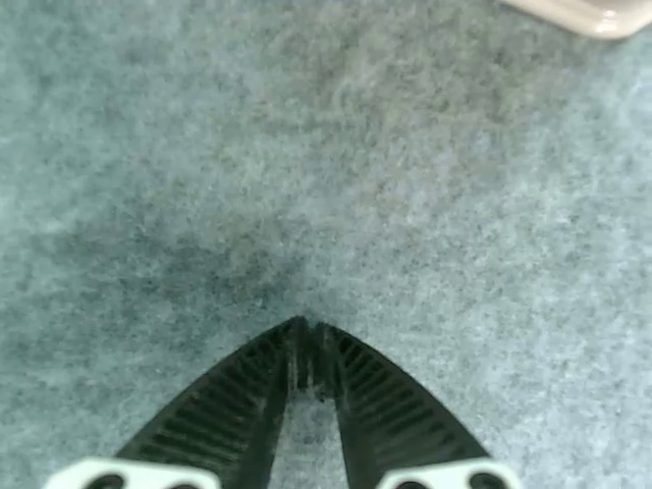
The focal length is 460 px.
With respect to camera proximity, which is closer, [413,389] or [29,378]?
[413,389]

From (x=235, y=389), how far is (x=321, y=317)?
4.8 centimetres

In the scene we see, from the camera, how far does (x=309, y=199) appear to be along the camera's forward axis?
142 millimetres

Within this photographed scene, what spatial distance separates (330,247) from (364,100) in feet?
0.151

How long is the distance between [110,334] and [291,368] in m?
0.063

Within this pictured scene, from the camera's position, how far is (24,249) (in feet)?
0.463

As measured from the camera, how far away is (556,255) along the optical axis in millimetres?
143

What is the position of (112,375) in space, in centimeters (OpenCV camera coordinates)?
(-6.4, 4.1, 14.3)

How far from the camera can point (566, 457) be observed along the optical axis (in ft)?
0.474

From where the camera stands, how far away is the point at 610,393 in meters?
0.144

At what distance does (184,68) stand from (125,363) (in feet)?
0.300

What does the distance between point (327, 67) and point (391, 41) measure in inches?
0.83

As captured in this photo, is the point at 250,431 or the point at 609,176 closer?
the point at 250,431

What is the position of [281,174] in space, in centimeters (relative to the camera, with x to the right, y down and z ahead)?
(-1.2, -2.0, 14.2)

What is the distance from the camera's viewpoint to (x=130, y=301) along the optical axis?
14.2 cm

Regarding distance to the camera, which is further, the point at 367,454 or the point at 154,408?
the point at 154,408

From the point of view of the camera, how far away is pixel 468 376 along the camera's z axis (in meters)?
0.144

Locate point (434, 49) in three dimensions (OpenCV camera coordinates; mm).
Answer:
(34, -58, 142)

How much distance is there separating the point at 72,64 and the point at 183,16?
0.119 ft

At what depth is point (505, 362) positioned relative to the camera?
5.65 inches

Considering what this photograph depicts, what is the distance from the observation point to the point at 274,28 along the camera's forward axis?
5.55 inches
